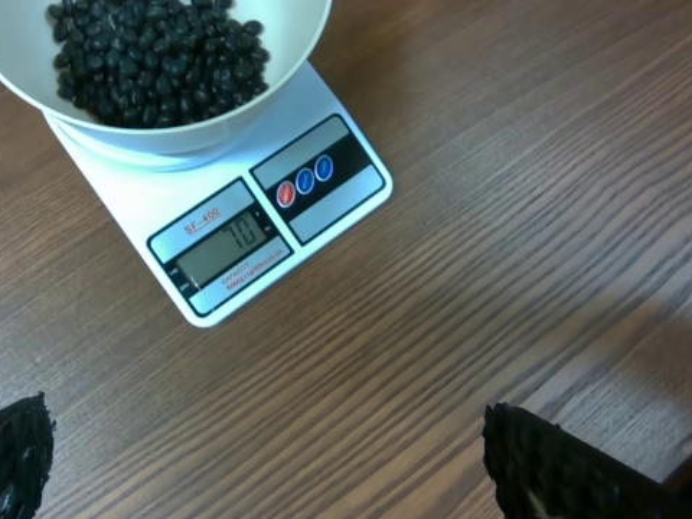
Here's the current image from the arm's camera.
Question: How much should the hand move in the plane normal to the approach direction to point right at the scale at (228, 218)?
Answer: Left: 2.9 cm; down: 2.5 cm

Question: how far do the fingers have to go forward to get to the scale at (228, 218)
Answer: 18.5 cm

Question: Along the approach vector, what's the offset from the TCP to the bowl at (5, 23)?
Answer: 17.4 cm

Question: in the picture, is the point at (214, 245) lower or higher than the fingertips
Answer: Higher

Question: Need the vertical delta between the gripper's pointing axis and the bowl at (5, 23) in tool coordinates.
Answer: Up: 7.7 cm

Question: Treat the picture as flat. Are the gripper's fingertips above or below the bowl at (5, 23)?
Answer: Below

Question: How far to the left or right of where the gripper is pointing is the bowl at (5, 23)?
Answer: Left: 12.9 cm

